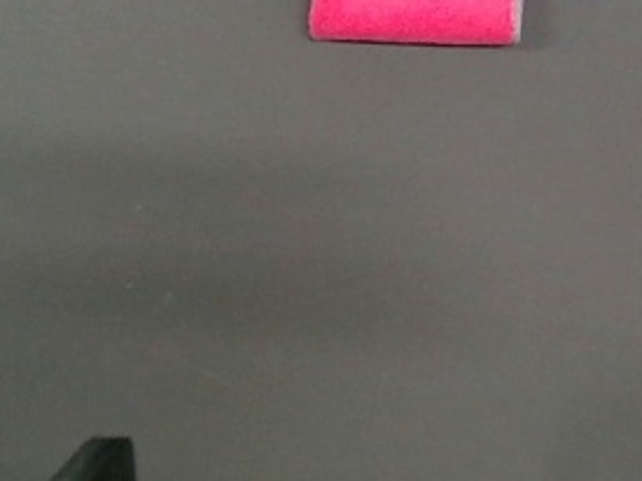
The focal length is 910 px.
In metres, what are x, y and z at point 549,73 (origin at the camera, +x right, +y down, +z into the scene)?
(0.135, -0.098, 0.515)

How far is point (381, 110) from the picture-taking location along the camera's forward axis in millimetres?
539

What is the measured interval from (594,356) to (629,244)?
0.077 meters

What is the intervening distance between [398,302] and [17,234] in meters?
0.244

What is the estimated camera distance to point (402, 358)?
1.918ft

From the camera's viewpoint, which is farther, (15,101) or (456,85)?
(15,101)

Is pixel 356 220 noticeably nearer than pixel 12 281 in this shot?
Yes

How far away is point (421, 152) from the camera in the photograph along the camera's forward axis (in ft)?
1.780

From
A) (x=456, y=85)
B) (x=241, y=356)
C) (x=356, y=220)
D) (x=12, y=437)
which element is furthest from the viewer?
(x=12, y=437)

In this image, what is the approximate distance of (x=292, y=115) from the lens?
54.9cm

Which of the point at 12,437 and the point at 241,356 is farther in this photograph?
the point at 12,437

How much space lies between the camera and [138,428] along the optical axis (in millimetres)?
630

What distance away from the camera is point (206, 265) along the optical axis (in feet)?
1.926

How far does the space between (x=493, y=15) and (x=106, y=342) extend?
0.325 m

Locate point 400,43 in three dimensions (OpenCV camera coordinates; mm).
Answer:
(47, -116, 523)

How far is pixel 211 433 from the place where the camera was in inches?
24.51

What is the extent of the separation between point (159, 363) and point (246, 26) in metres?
0.226

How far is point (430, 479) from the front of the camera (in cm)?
60.7

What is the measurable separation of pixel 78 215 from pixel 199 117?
102 mm

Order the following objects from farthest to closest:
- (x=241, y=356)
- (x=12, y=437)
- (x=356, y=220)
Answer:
(x=12, y=437), (x=241, y=356), (x=356, y=220)

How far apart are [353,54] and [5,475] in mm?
373

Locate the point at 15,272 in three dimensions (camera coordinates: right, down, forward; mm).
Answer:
(-192, 18, 611)

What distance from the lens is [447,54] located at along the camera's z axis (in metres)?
0.522
